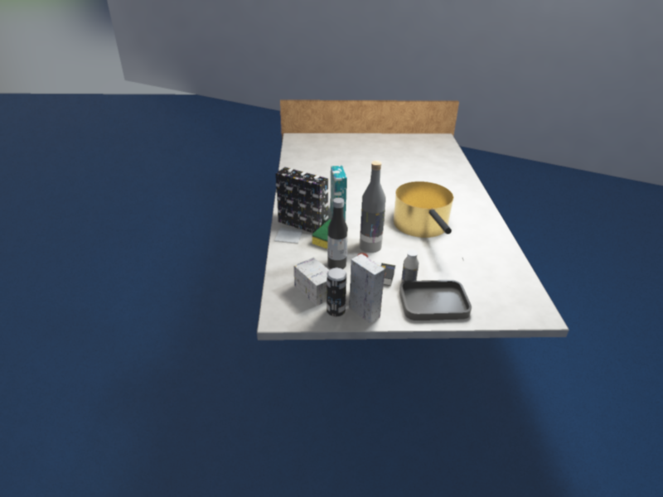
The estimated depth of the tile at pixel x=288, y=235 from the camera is 1.67 m.
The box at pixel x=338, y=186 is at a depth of 1.68 m.
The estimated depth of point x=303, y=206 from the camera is 1.66 m.
